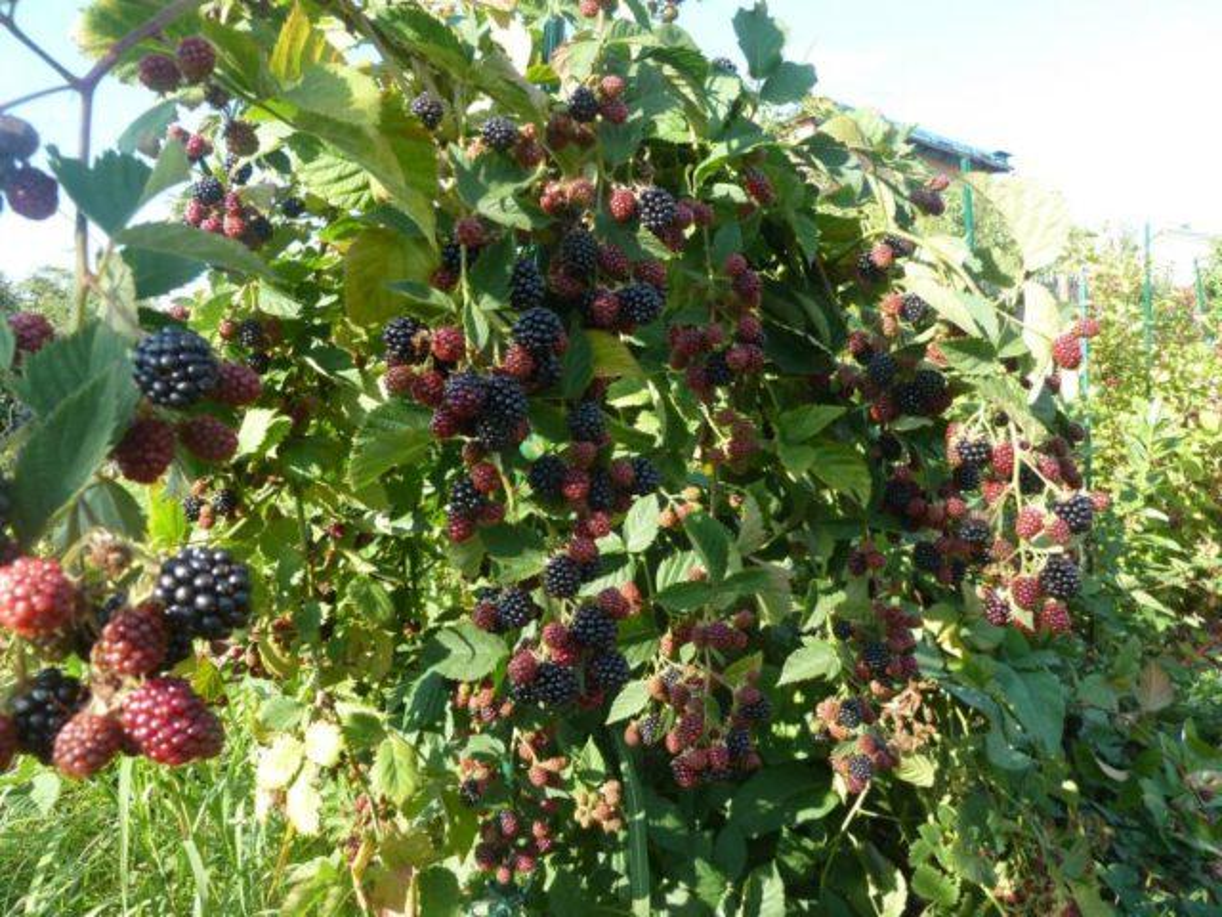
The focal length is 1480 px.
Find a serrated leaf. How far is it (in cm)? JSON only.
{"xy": [193, 247], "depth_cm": 44.6}
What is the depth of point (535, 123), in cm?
66.5
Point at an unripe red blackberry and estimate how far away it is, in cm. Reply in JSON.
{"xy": [170, 723], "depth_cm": 39.4}
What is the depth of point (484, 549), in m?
0.653
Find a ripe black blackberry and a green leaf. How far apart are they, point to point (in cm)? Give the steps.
Ripe black blackberry: at (205, 593), depth ≈ 41.2 cm
Green leaf: at (67, 451), depth ≈ 37.7 cm
Difference in the image plane ≈ 4.7 cm
Depth difference = 41.2 − 37.7 = 3.5 cm
Distance = √(difference in the image plane² + depth difference²) = √(4.7² + 3.5²) = 5.9 cm
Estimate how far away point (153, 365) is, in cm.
42.4
